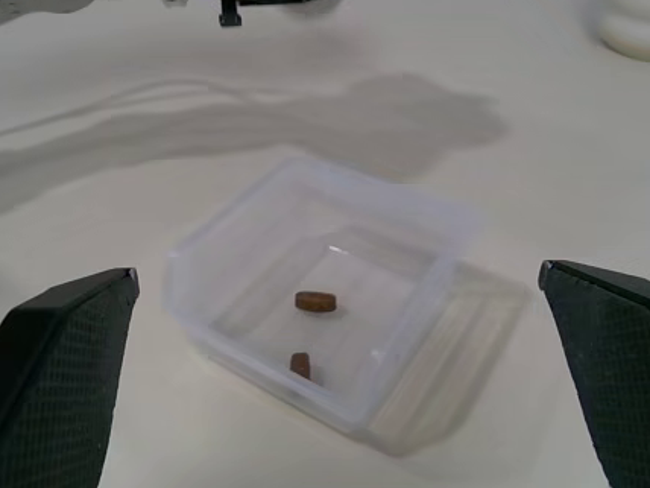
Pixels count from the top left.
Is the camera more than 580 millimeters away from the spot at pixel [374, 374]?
no
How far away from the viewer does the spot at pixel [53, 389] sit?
68 millimeters
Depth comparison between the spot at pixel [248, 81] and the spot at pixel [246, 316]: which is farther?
the spot at pixel [248, 81]
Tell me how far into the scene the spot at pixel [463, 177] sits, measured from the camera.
379 millimeters
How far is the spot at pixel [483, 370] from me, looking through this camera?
269 millimeters
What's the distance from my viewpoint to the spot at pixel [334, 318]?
293 millimeters
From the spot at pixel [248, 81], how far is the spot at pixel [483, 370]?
316 millimeters
